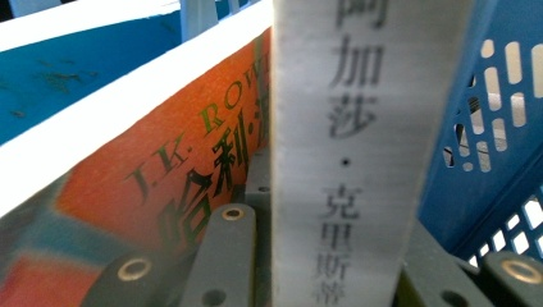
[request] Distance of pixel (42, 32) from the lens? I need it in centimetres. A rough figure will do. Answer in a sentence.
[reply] From the lens, pixel (42, 32) is about 10cm away.
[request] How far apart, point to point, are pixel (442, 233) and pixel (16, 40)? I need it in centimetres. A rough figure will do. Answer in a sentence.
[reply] Measured point to point, pixel (442, 233) and pixel (16, 40) are 30cm apart.
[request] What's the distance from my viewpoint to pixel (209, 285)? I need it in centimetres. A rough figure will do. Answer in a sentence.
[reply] Pixel (209, 285) has a depth from the camera of 5cm.
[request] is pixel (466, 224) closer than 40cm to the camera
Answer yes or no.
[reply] Yes.
